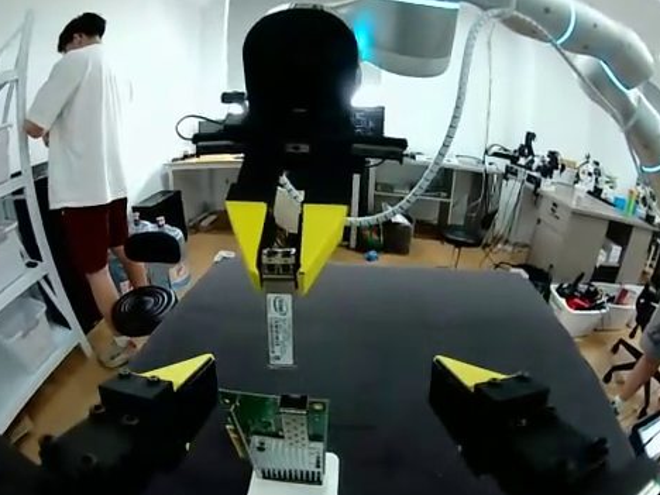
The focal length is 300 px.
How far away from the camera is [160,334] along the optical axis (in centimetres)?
38.4

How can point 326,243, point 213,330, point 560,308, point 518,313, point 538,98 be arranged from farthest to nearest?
point 538,98 → point 560,308 → point 518,313 → point 213,330 → point 326,243

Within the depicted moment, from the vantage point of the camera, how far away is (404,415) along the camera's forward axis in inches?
11.21

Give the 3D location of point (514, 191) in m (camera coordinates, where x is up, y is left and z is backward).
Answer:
(0.486, -1.577, -2.159)

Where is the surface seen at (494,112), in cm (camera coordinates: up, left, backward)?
(134.7, -163.9, -240.2)

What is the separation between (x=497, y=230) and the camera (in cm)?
248.1

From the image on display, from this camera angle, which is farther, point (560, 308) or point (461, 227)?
point (461, 227)

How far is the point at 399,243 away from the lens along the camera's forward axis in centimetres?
234.1

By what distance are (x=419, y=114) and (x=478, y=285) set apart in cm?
251.0

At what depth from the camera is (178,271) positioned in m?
1.740

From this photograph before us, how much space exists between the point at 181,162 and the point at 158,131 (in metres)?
0.387

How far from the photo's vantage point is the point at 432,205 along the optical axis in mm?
2761

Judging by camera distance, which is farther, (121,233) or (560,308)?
(560,308)

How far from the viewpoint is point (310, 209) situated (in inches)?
6.46

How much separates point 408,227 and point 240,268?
73.95 inches

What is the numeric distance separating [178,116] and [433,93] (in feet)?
8.245

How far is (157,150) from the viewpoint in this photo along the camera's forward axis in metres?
2.276

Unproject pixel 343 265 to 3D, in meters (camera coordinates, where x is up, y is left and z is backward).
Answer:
(-0.037, -0.027, -0.599)

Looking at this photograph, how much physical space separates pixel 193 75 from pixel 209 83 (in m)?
0.213

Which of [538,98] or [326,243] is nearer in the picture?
[326,243]

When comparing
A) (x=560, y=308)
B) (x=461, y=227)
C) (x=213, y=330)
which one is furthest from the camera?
(x=461, y=227)

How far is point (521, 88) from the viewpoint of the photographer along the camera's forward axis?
2212mm

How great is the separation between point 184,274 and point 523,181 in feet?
8.261
